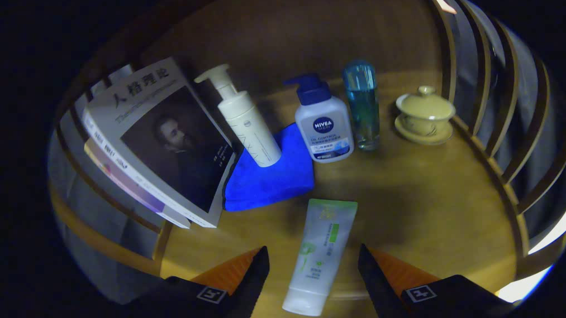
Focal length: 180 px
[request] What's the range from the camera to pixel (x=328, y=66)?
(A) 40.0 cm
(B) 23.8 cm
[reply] (B) 23.8 cm
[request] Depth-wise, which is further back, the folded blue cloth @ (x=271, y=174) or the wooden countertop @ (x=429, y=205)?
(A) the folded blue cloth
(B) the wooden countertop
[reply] (A) the folded blue cloth
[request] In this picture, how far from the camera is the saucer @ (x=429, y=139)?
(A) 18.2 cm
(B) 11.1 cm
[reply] (A) 18.2 cm
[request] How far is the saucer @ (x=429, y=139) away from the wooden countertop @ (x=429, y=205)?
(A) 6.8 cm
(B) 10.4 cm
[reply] (B) 10.4 cm
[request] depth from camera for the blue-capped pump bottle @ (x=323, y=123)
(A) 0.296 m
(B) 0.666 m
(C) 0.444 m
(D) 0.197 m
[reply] (D) 0.197 m
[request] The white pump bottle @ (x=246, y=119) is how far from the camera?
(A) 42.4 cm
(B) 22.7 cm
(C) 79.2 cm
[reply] (B) 22.7 cm
